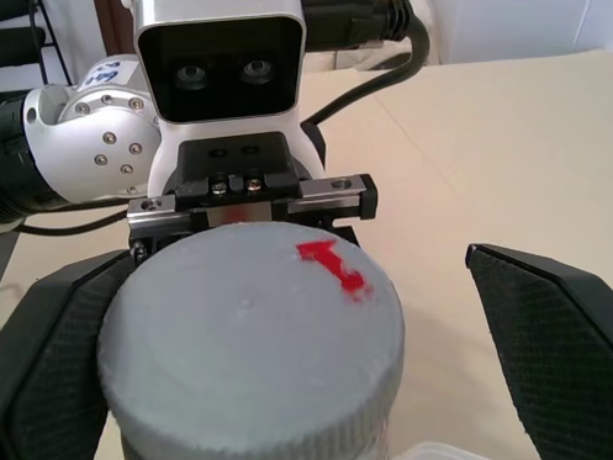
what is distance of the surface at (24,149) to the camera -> Seen from the camera, the surface at (24,149) lies at a depth of 20.4 cm.
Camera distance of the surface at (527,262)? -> The estimated depth of the surface at (527,262) from the camera is 8.8 cm.
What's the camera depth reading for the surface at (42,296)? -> The camera is separated from the surface at (42,296) by 6.9 cm.
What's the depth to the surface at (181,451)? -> Seen from the camera, the surface at (181,451) lies at a depth of 6.1 cm.
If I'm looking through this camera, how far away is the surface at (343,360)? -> The estimated depth of the surface at (343,360) from the camera is 6.9 cm.
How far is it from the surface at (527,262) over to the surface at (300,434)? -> The Euclidean distance from the surface at (527,262) to the surface at (300,434) measures 5.1 cm.
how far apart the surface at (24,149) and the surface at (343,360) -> The actual distance between the surface at (24,149) and the surface at (343,360) is close to 19.4 cm.
